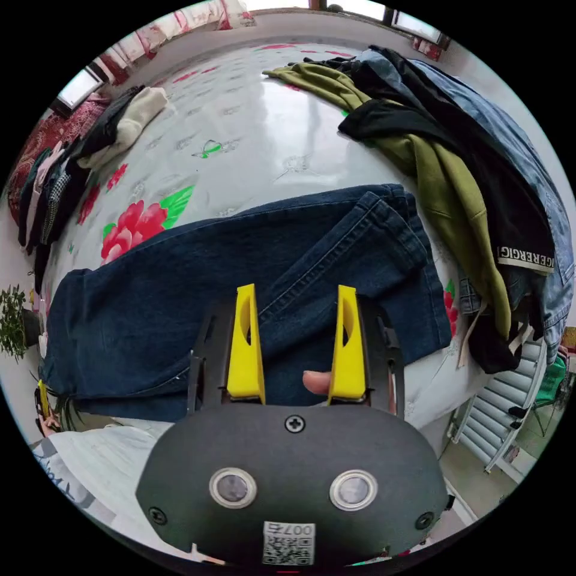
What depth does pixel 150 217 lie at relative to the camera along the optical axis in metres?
0.173

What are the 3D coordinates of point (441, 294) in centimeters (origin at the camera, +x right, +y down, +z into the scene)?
(18.1, 0.1, 15.2)

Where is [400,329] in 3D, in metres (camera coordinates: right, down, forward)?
(0.117, 0.037, 0.153)

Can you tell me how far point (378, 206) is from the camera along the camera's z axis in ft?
0.416

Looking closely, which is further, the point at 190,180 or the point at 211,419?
the point at 190,180

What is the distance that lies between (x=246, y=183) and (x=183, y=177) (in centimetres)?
10.5

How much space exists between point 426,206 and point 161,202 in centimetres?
34.9

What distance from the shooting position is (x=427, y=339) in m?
0.151

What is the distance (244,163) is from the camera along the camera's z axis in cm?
17.1

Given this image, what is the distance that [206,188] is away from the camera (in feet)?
0.561

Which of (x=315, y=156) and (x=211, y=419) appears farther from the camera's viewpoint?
(x=315, y=156)

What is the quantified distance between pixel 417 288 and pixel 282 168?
8.23 inches

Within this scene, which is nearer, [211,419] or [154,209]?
[211,419]

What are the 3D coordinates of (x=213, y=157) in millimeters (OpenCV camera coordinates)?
(-104, -189, 175)

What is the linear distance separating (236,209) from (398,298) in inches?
7.81

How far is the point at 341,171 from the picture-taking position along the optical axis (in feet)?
0.549

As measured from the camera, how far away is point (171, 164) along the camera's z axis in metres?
0.179

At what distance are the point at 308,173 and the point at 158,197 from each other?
0.212m

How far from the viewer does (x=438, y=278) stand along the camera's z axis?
5.99 inches

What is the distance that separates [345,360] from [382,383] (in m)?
0.020

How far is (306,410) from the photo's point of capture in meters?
0.049
